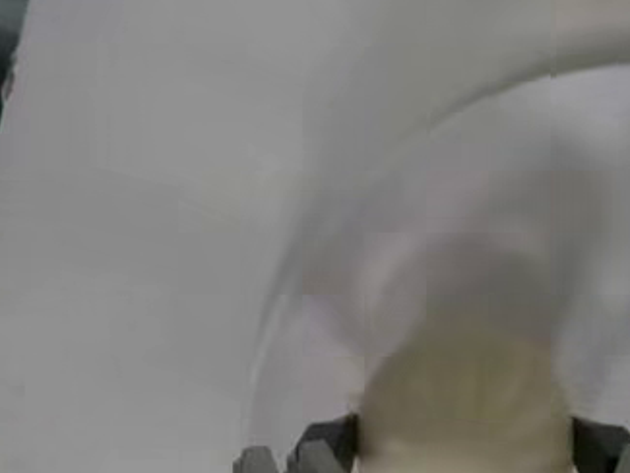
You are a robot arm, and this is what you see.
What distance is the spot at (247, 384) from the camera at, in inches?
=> Roughly 11.0 in from the viewpoint.
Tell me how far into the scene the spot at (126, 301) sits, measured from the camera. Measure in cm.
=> It's roughly 29.1 cm from the lens.
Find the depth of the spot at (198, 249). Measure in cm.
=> About 28.6 cm.
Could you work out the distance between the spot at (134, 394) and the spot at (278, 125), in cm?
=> That's roughly 13.1 cm.
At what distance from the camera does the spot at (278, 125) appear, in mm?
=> Maybe 282 mm.
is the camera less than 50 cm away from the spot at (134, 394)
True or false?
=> True
